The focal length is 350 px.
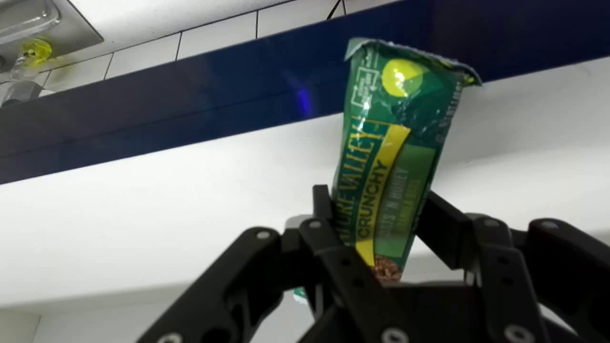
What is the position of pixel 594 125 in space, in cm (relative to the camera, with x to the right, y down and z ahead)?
(14.9, -2.2, 18.2)

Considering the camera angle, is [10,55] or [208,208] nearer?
[208,208]

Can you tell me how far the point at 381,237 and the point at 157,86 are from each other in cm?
16.5

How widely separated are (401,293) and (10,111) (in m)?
0.29

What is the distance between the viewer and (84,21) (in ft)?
2.72

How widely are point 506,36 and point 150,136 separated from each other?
19.1 centimetres

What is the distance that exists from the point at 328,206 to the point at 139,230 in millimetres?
190

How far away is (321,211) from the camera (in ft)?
0.45

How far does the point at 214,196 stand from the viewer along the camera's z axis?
0.23 meters

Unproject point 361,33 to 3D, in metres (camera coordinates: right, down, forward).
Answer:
(0.030, -0.075, 0.194)

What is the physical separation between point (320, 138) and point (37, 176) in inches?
6.54

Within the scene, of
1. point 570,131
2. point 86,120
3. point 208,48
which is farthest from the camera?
point 208,48

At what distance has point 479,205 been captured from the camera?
25.6 centimetres

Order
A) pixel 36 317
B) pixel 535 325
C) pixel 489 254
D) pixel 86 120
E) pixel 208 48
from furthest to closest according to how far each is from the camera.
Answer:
pixel 208 48 → pixel 36 317 → pixel 86 120 → pixel 489 254 → pixel 535 325

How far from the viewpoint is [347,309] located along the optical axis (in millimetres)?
78

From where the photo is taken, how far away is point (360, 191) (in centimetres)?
13.6

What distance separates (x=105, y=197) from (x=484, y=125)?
230 mm

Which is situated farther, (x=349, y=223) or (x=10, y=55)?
(x=10, y=55)

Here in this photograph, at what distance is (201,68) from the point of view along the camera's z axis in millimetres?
215

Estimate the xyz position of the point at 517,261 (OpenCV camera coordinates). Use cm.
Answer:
(5.6, 2.5, 9.3)

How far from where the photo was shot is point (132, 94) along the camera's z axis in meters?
0.22

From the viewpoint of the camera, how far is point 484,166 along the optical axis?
0.699 feet

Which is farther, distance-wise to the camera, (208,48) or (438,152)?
(208,48)
